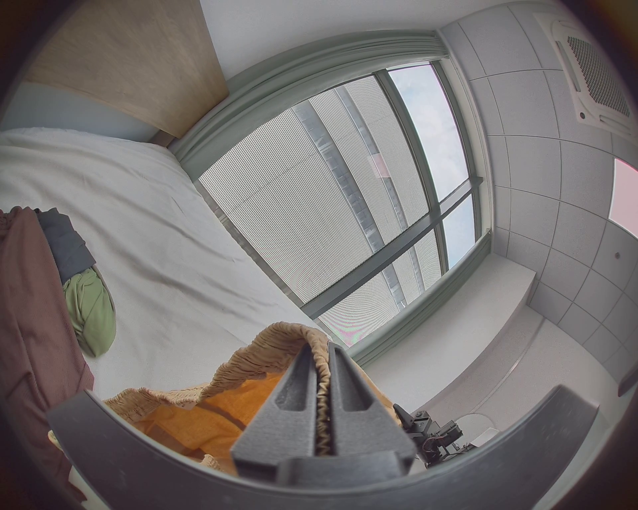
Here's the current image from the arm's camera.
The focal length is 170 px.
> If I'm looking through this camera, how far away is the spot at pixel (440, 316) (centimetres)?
Around 182.4 centimetres.
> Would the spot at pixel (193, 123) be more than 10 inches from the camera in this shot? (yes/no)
yes
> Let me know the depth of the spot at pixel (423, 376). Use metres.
1.433 metres from the camera.
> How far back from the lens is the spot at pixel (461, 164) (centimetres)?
Around 153.8 centimetres.
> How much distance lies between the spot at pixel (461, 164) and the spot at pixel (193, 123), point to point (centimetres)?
About 257.9 centimetres, straight-line.
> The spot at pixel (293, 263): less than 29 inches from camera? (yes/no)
no
